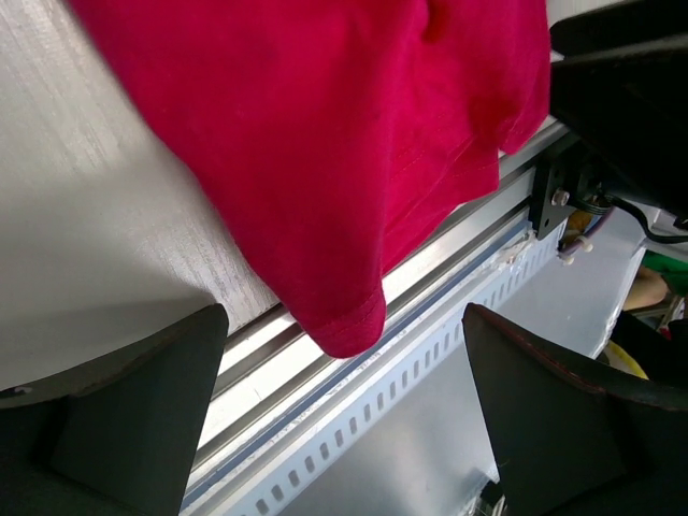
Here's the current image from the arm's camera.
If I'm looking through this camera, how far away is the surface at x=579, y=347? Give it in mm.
634 mm or so.
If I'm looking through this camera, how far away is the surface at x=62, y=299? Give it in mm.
115 mm or so.
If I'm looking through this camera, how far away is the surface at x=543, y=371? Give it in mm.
88 mm or so.
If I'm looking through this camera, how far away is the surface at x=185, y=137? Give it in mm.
112 mm or so.
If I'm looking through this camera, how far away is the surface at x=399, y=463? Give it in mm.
322 mm or so.
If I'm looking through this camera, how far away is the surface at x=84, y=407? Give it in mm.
72 mm or so.
